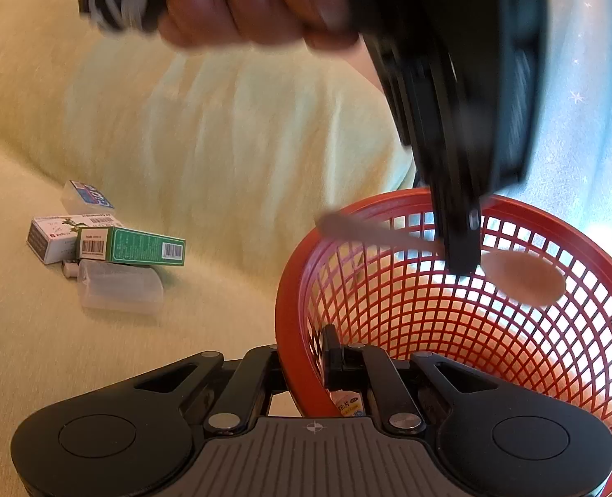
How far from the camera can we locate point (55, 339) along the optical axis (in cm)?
17.4

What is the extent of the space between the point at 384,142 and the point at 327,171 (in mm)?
135

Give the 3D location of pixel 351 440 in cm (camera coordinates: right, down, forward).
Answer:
(0.9, 3.7, 5.0)

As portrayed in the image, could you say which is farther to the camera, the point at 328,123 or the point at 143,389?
the point at 328,123

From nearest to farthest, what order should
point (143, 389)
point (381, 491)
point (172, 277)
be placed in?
point (381, 491) → point (143, 389) → point (172, 277)

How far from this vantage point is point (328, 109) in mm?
509

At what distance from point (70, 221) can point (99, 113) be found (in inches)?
8.91

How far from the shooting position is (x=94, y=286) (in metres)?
0.241

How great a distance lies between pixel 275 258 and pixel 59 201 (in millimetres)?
396

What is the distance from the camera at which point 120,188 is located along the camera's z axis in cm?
43.4

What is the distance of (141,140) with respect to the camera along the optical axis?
0.426 meters

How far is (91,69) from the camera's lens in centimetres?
36.2

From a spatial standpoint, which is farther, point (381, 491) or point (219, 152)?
point (219, 152)

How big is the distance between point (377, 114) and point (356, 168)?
0.120m

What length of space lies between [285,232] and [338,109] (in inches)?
9.62

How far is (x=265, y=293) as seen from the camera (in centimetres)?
56.1

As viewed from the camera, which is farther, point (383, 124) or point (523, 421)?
point (383, 124)

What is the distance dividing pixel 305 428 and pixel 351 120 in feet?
1.818

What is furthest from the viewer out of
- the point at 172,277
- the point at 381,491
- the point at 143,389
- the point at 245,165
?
the point at 245,165

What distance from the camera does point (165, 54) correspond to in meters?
0.396

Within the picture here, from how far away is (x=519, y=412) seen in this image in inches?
1.95

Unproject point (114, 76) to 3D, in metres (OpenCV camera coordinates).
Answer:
(-0.318, -0.289, 0.379)

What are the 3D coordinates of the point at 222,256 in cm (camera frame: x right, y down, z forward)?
(-14.6, 1.3, 53.0)
